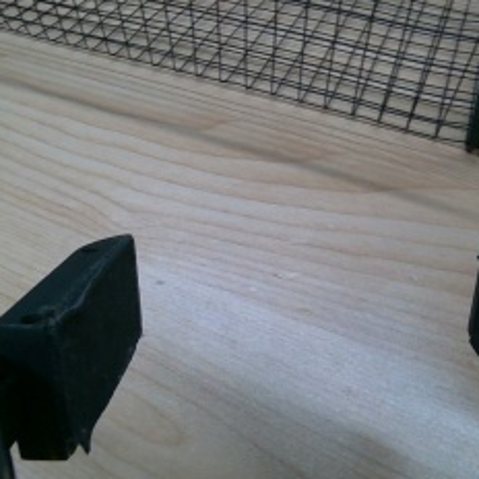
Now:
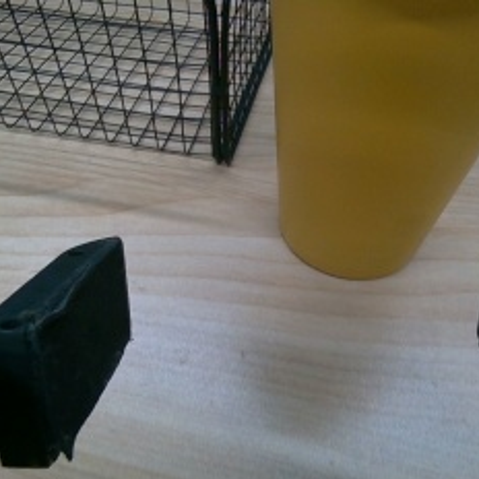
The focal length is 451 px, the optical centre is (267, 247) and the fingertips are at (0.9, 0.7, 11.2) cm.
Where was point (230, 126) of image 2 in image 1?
out of view
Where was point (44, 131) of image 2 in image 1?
[279, 96]
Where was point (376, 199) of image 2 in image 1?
out of view
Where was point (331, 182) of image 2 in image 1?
out of view
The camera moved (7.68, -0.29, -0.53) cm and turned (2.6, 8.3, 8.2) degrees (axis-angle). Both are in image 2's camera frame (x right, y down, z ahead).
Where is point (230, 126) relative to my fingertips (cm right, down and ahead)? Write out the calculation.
In image 1: out of view, so can't triangulate
Depth: about 20.3 cm
Right of the camera = (x - centre x) * depth / focal length = (230 - 267) * 20.3 / 451 = -1.7 cm
Down from the camera = (y - centre y) * depth / focal length = (126 - 247) * 20.3 / 451 = -5.4 cm
Offset = (right, down, depth) - fingertips = (-1.7, -5.4, 20.3) - (0.9, 0.7, 11.2) = (-2.6, -6.1, 9.1) cm
Would closing now pinch that exact spot? no
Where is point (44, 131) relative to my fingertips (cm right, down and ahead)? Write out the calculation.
In image 1: (279, 96)
Lens distortion: small
With the camera's turn undone = (279, 96) rotated by (-2.6, -8.3, -8.2) degrees = (194, 122)
Parallax in x = 194 - 44 = 150 px
Pixels from centre = 194 - 267 = -73 px
Depth = (focal length * move right - pixels from centre * move ahead) / parallax = (451 * 7.68 - (-73) * (-0.53)) / 150 = (3463.68 - 38.69) / 150 = 3424.99 / 150 = 22.8 cm
Right of the camera = (x - centre x) * depth / focal length = (44 - 267) * 22.8 / 451 = -11.3 cm
Down from the camera = (y - centre y) * depth / focal length = (131 - 247) * 22.8 / 451 = -5.9 cm
Offset = (right, down, depth) - fingertips = (-11.3, -5.9, 22.8) - (0.9, 0.7, 11.2) = (-12.2, -6.6, 11.6) cm
Would closing now pinch that exact spot? no
